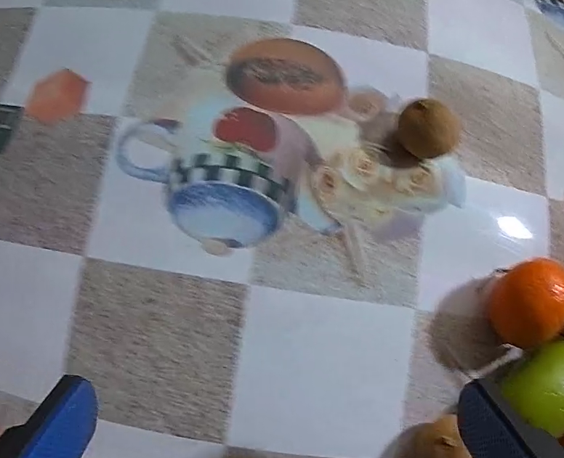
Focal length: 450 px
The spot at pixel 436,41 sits 203 millimeters from the camera.
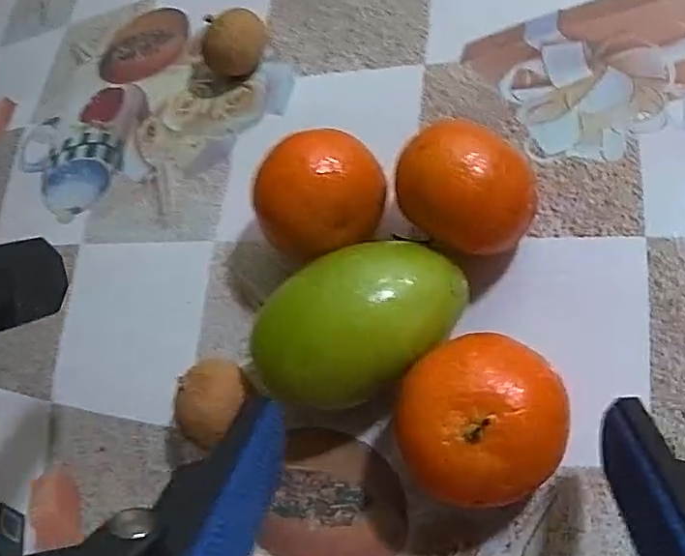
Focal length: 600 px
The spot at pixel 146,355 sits 192 millimeters from the camera.
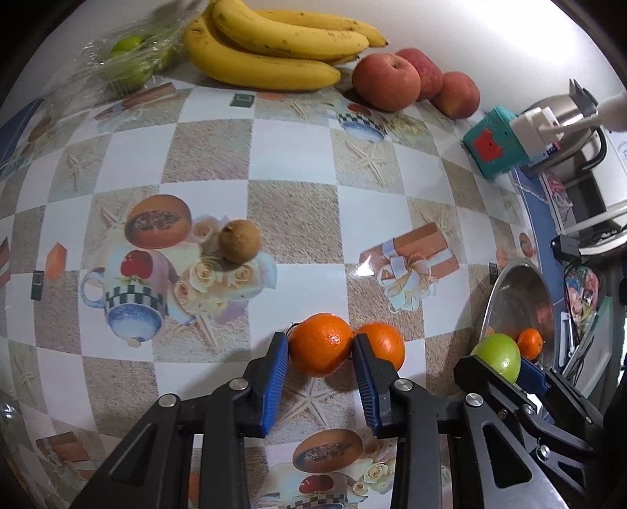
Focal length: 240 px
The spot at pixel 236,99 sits 166 millimeters from the camera.
